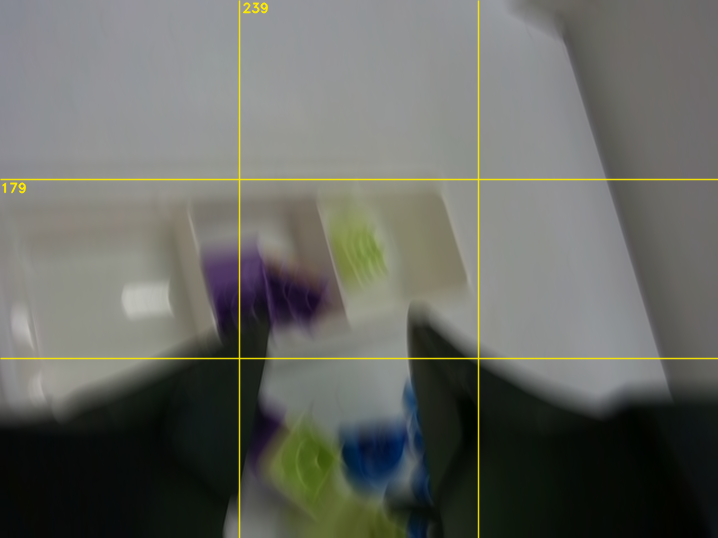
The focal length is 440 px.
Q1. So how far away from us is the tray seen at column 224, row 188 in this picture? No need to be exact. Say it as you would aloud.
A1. Two hundred thirty-nine millimetres

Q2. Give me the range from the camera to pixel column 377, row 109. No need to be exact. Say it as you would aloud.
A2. Four hundred fourteen millimetres

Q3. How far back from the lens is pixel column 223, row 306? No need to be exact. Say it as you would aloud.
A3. Two hundred forty-two millimetres

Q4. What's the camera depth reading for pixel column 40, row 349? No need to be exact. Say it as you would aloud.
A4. Two hundred twenty-one millimetres

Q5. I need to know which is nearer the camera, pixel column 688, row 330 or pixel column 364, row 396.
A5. Pixel column 364, row 396

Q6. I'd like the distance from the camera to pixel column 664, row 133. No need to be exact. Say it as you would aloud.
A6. Six hundred forty-two millimetres

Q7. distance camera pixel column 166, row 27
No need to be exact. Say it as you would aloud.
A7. Three hundred eleven millimetres

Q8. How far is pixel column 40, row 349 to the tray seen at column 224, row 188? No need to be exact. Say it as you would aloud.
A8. One hundred twenty-four millimetres

